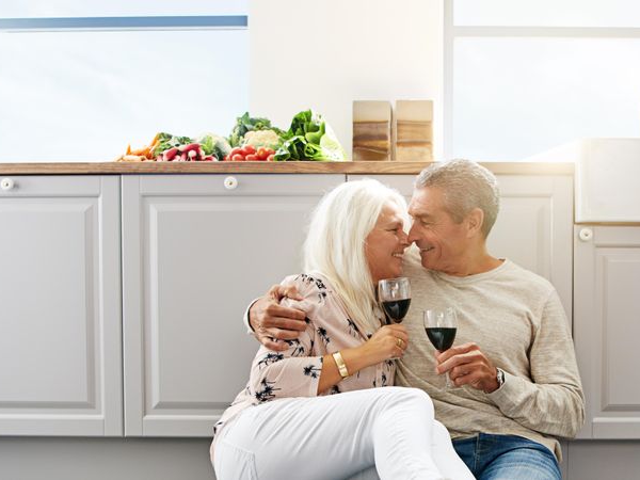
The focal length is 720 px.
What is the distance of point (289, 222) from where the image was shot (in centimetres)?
202

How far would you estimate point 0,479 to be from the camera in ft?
6.79

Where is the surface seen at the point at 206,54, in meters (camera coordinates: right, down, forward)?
(-0.49, -0.80, 3.06)

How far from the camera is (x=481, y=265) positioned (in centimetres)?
173

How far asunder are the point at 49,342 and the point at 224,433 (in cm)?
84

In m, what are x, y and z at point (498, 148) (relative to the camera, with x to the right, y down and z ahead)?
(0.76, -0.39, 3.07)

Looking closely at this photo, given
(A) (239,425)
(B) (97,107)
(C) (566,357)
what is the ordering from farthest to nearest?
(B) (97,107), (C) (566,357), (A) (239,425)

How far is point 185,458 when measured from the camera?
208 centimetres

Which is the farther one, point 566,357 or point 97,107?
point 97,107

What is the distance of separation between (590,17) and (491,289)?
1.86 meters

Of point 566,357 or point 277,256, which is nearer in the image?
point 566,357

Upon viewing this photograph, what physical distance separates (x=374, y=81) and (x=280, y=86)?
363 mm

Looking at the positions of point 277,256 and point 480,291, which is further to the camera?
point 277,256

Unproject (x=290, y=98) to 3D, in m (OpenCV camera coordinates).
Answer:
(-0.11, -0.54, 2.74)

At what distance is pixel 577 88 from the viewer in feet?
10.0

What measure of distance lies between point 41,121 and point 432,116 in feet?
5.48

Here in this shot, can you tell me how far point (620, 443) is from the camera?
2.08 meters

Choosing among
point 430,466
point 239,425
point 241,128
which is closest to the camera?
point 430,466

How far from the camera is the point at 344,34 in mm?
2742

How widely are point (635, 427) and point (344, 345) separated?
1.03 meters

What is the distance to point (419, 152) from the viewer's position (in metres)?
2.65

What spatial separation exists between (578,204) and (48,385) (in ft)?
5.16

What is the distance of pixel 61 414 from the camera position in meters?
2.03
